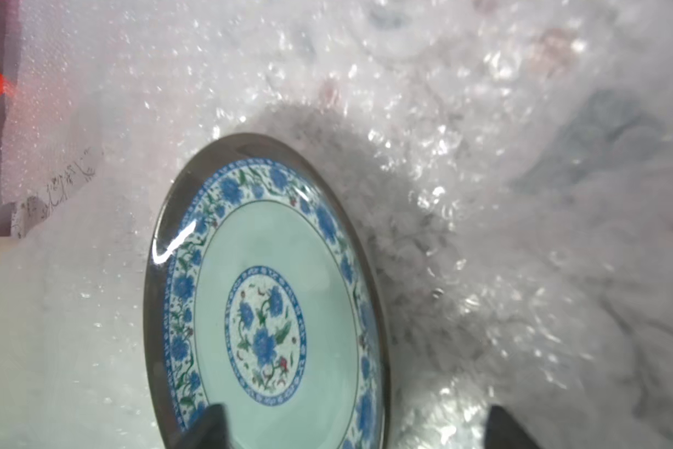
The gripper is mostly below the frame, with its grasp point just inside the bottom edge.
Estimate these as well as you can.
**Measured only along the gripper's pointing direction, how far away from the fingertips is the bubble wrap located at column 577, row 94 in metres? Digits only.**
0.034

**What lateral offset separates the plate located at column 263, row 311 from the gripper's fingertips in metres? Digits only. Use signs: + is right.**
-0.042

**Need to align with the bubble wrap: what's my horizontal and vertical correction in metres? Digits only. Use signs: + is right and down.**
[0.055, -0.073]

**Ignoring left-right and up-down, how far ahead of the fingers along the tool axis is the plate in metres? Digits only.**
0.065

